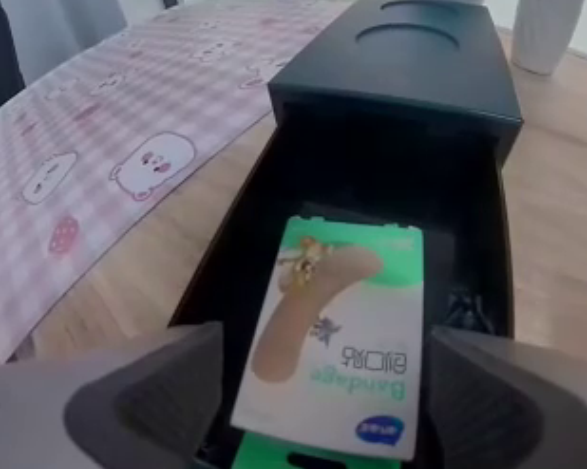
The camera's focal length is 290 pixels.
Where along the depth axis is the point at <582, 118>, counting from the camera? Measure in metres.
Around 0.194m

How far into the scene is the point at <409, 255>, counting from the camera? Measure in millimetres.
Around 134mm

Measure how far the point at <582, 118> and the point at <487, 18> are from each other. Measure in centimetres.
Around 14.6cm

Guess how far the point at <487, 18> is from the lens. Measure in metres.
Around 0.195m

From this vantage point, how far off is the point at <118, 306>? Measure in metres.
Around 0.176m

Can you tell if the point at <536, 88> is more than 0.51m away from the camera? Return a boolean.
False

